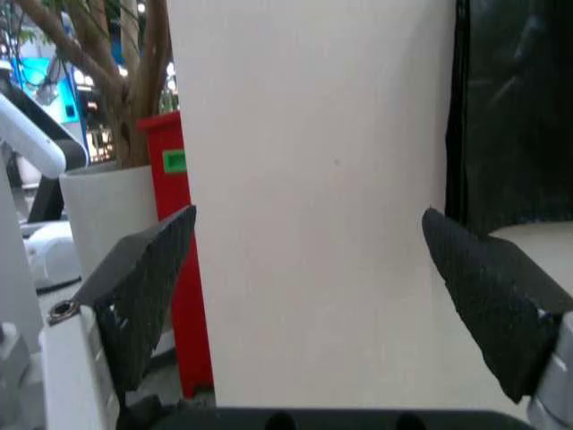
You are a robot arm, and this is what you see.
Roughly how far is the point at (474, 57) from the point at (237, 234) in the actual scene, in centimeters? A rough figure will do. Spell it out. -> forty-one centimetres
I'd like the distance from the camera to the point at (209, 134). (Unit: centimeters) A rough figure will do. Spell it out. -> fifty-two centimetres
Along the viewing direction, how far away is the point at (364, 194), in centimeters? A rough figure will do. Spell it out. -> forty-nine centimetres
